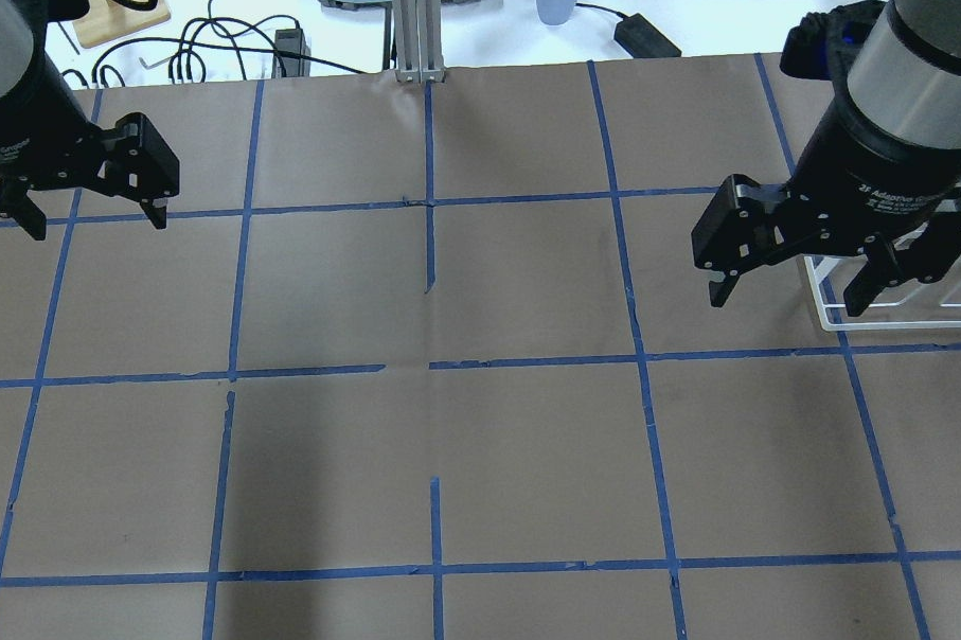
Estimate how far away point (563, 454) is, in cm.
83.1
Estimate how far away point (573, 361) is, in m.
0.87
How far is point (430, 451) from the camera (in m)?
0.84
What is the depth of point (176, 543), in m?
0.81
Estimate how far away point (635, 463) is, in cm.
82.2
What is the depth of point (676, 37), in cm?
117.0
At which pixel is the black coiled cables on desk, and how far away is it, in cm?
(279, 35), 121.6 cm
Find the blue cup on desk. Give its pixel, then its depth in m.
(552, 11), 1.189 m
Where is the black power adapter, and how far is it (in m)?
(635, 35), 1.162 m
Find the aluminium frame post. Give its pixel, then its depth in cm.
(417, 30), 98.5 cm
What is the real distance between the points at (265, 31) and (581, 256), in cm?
68.4
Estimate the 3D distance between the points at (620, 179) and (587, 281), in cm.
16.9
